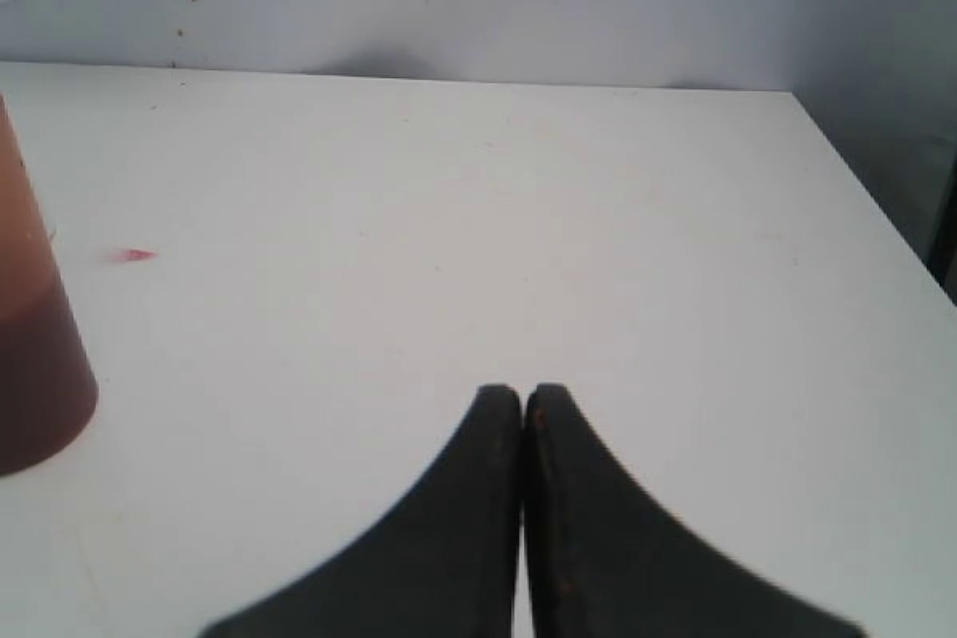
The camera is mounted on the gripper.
sideways offset of the tiny red fleck at (138, 255) from fingertips (cm; count left as positive) = 21.7
fingertip approach offset of the tiny red fleck at (138, 255) (cm) = 34.1
